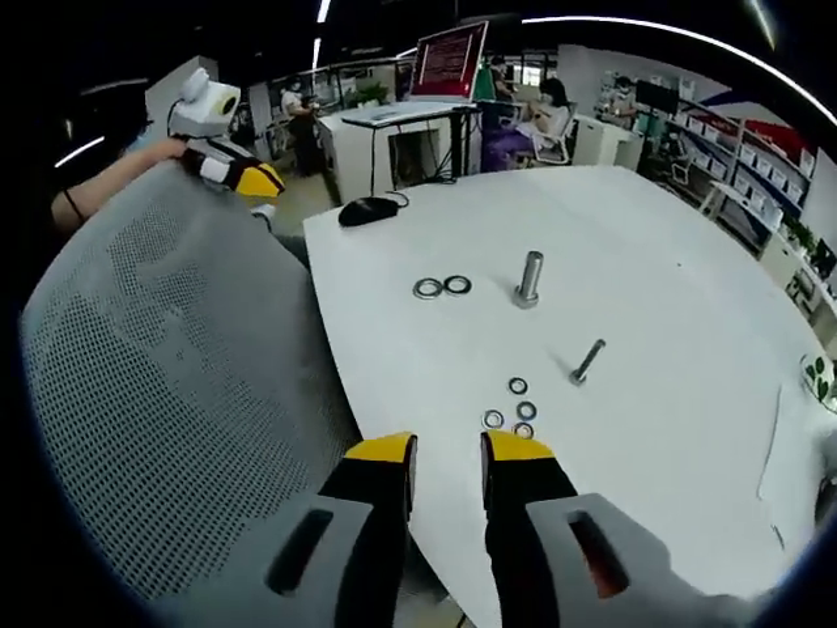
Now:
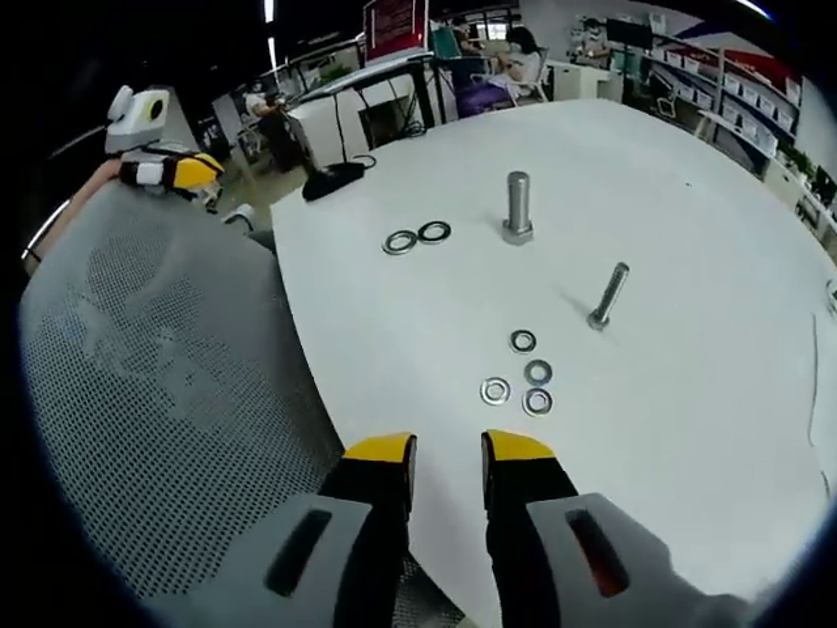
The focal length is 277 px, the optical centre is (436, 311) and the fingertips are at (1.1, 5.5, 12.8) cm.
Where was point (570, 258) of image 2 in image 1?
[564, 325]
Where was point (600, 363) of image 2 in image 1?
[575, 411]
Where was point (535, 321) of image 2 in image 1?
[528, 372]
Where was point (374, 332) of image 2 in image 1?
[400, 363]
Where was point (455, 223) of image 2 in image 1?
[475, 279]
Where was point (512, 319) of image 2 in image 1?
[509, 368]
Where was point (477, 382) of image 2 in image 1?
[479, 412]
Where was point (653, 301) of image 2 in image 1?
[626, 368]
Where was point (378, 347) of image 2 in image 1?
[402, 375]
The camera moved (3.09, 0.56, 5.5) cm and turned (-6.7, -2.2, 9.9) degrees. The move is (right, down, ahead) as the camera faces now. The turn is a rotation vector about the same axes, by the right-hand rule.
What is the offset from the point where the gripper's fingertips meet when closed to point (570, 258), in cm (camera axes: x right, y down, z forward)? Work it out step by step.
Same point in image 1: (564, 325)
Lens distortion: too large to triangulate
Estimated depth ≈ 22.7 cm
Right of the camera ≈ 12.2 cm
Down from the camera ≈ -4.8 cm
From the fingertips = (right, down, depth) − fingertips = (12.2, -4.8, 22.7) − (1.1, 5.5, 12.8) = (11.1, -10.3, 9.9) cm
Would the fingertips close on that exact spot? no
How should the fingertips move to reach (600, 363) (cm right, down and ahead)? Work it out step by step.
Same point in image 1: (575, 411)
Lens distortion: too large to triangulate
Estimated depth ≈ 16.8 cm
Right of the camera ≈ 11.6 cm
Down from the camera ≈ 3.6 cm
From the fingertips = (right, down, depth) − fingertips = (11.6, 3.6, 16.8) − (1.1, 5.5, 12.8) = (10.5, -1.9, 4.0) cm
Would the fingertips close on that exact spot? no
